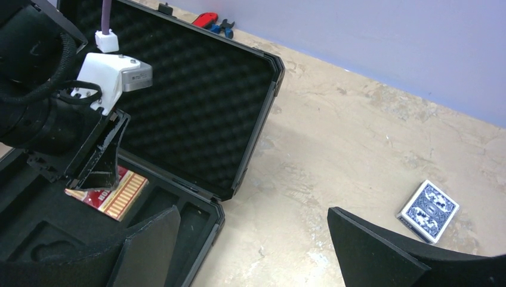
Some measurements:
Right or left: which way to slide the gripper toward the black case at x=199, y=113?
left
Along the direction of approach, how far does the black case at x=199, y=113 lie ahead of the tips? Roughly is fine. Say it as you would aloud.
twenty-two centimetres
